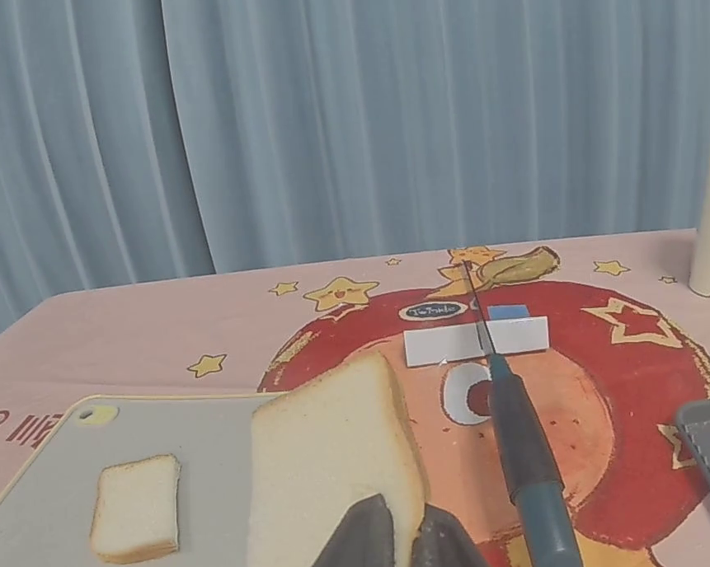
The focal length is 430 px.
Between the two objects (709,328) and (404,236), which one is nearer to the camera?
(709,328)

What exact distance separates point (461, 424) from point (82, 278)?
1.322m

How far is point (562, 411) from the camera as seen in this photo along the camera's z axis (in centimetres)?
25.8

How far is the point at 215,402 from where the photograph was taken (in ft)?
1.088

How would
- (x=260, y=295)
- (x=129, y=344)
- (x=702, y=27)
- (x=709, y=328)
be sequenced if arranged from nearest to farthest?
(x=709, y=328), (x=129, y=344), (x=260, y=295), (x=702, y=27)

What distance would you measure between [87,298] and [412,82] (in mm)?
787

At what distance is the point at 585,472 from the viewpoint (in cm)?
21.0

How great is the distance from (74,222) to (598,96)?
4.753 feet

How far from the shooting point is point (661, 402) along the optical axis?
0.241 meters

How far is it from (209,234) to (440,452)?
3.087 ft

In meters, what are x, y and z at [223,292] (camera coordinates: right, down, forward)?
(-0.167, 0.012, 0.540)

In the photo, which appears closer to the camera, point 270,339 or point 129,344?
point 270,339

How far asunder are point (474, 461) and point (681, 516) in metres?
0.121

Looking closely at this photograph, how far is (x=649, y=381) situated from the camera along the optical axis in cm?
26.2

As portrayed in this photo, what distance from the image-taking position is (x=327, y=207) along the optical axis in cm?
108.1

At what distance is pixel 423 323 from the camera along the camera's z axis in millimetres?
394

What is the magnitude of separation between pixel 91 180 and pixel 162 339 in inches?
35.48

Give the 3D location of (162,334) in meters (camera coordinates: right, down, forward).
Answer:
(-0.214, 0.055, 0.461)

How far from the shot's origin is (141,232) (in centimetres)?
112.6

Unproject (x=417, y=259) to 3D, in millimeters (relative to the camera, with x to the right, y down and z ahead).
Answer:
(79, -31, 540)

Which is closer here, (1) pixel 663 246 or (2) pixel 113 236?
(1) pixel 663 246

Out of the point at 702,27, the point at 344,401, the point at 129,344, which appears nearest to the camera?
the point at 344,401

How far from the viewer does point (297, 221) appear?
106.4 cm
